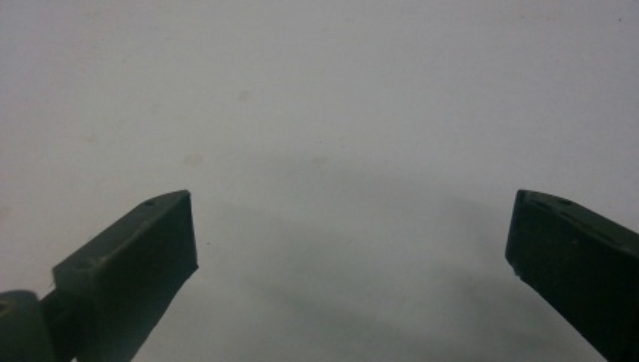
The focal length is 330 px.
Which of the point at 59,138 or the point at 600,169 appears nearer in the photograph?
the point at 600,169

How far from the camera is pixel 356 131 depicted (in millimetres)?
150

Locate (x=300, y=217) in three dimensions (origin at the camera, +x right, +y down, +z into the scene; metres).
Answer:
(-0.007, 0.015, 0.129)

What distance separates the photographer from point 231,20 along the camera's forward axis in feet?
0.712

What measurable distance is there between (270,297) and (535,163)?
0.377 ft

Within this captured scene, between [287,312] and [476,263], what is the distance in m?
0.067

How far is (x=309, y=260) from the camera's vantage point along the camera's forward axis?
0.119 metres

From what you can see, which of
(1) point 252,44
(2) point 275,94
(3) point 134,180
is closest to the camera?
(3) point 134,180

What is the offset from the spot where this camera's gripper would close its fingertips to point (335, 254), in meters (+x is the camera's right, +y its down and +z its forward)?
(-0.003, 0.020, 0.007)

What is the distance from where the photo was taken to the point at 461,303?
0.106 meters

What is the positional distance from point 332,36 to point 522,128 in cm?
11.3

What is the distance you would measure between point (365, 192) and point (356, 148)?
0.023 metres

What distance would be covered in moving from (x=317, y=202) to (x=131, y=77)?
14.5cm

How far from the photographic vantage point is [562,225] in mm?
73

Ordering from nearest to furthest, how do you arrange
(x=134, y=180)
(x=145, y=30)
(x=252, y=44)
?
(x=134, y=180) < (x=252, y=44) < (x=145, y=30)

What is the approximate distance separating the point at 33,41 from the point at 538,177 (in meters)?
0.326

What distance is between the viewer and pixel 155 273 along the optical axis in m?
0.069

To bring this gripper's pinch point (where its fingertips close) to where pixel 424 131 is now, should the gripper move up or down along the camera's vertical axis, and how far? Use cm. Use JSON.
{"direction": "up", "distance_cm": 2.8}

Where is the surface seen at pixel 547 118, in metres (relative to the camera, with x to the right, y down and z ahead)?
(0.099, -0.027, 0.141)

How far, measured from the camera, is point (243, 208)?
13.5cm

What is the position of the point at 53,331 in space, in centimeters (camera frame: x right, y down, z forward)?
(-4.1, 2.3, 5.0)

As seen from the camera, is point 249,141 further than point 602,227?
Yes

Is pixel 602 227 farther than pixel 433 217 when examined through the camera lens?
No

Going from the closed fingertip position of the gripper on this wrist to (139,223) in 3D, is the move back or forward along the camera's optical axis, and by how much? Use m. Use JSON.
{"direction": "back", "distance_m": 0.046}

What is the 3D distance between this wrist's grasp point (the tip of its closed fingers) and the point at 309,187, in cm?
2.7

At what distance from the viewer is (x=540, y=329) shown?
9.9 cm

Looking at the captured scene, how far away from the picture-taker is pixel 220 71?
186 millimetres
